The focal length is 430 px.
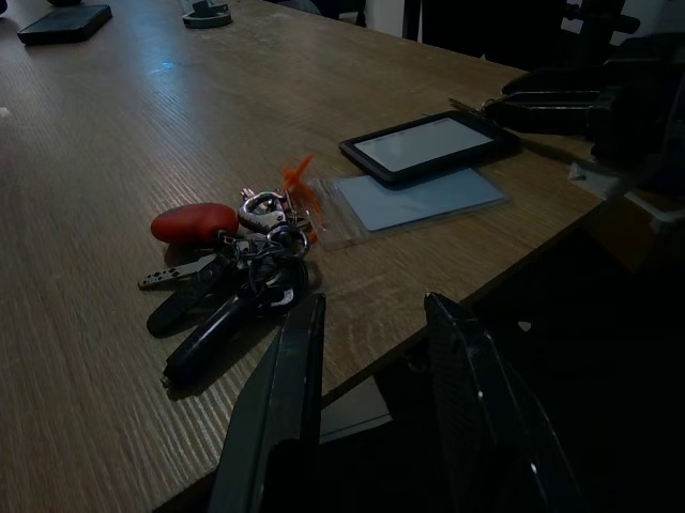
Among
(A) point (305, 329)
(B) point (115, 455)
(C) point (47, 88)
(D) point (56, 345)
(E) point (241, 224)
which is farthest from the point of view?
(C) point (47, 88)

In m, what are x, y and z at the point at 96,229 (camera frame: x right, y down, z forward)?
(-0.139, -0.015, 0.238)

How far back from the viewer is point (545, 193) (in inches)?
10.14

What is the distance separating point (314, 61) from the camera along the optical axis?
46.1 centimetres

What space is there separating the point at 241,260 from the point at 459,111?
0.229m

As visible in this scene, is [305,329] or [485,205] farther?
[485,205]

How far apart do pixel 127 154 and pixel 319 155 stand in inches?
5.48

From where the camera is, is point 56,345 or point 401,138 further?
point 401,138

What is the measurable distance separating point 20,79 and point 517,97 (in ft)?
1.608

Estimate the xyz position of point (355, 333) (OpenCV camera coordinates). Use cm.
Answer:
(0.4, 3.3, 18.1)

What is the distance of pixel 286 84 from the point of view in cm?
40.6

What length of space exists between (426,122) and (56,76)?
1.312 ft

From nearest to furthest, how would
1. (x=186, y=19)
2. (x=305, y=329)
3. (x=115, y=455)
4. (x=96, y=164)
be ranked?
(x=305, y=329), (x=115, y=455), (x=96, y=164), (x=186, y=19)

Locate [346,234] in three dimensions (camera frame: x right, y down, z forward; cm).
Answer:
(0.0, -1.2, 23.0)

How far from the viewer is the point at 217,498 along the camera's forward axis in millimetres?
61

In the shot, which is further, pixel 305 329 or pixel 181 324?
pixel 181 324

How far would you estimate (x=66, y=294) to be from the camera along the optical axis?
0.202m

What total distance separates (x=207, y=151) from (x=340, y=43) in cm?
28.7

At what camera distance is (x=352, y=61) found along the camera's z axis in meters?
0.457

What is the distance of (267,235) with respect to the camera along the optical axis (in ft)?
0.681

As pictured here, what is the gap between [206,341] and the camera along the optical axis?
0.167m

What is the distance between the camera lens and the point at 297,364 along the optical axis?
0.264 ft
